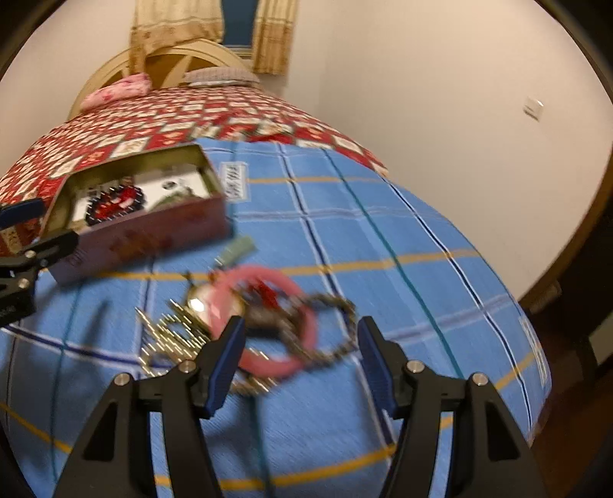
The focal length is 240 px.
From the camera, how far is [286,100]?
1970mm

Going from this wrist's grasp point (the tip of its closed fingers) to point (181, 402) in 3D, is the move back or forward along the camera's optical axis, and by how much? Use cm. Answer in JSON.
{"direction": "back", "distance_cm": 7.4}

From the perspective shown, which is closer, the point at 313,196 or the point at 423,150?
the point at 313,196

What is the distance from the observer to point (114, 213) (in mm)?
197

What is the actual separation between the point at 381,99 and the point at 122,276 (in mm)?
1740

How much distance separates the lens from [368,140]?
1.52 m

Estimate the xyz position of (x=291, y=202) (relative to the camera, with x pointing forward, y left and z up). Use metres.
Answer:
(0.269, 0.008, 0.069)

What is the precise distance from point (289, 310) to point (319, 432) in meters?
0.08

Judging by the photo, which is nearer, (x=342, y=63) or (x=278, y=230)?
(x=278, y=230)

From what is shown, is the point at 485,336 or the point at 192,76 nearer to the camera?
the point at 485,336

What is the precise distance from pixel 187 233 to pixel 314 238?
121mm

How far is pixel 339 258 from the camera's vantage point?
21.7 cm

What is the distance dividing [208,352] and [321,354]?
0.265ft

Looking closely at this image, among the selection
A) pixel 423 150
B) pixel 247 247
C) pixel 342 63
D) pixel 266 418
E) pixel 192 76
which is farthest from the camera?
pixel 342 63

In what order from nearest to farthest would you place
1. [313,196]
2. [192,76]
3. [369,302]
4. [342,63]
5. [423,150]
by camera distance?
[369,302] → [313,196] → [423,150] → [192,76] → [342,63]

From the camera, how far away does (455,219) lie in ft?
3.38

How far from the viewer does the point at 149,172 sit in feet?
0.83

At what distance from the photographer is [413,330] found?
0.17 meters

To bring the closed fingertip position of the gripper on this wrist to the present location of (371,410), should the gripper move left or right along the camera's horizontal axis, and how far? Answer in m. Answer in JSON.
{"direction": "right", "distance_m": 0.046}

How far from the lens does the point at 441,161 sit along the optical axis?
1.02 meters

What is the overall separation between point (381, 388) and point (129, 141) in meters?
0.60

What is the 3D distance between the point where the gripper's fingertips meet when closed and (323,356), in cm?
3.0

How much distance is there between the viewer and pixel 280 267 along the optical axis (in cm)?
20.1

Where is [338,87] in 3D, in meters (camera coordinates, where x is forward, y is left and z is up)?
(1.652, -0.350, 1.554)

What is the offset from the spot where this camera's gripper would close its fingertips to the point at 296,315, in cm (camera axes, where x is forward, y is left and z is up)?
(2.0, 0.3, 0.2)

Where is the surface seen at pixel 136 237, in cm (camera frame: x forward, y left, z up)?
(16.3, 13.6, 2.0)

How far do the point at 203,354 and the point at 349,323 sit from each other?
0.12 metres
